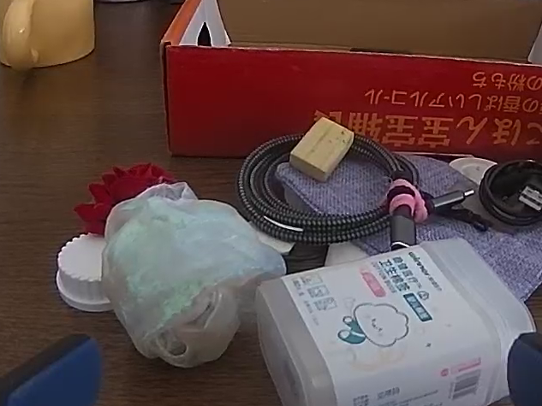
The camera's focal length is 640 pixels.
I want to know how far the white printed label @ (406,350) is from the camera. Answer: around 0.193 m
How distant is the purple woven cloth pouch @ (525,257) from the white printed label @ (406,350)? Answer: around 0.113 m
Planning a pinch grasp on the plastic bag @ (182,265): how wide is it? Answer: around 0.060 m
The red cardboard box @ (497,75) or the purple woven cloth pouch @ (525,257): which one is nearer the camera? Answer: the purple woven cloth pouch
